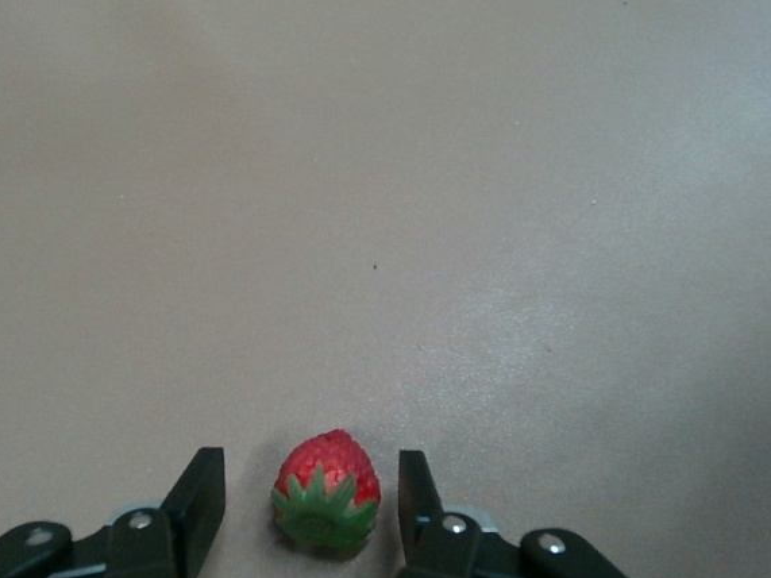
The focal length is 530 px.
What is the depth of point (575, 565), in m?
0.100
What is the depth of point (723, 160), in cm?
23.1
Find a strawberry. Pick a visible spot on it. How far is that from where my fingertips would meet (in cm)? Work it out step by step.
Where the fingertips would meet: pixel (310, 495), depth ≈ 16.4 cm
Strawberry: pixel (326, 494), depth ≈ 13.9 cm
Forward = object depth − fingertip depth = 13.9 − 16.4 = -2.5 cm
Right of the fingertips ≈ 0.6 cm
Down from the fingertips ≈ -1.0 cm
Straight-line distance = √(forward² + right² + down²) = √((-2.5)² + 0.6² + (-1.0)²) = 2.8 cm
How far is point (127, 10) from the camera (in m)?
0.292
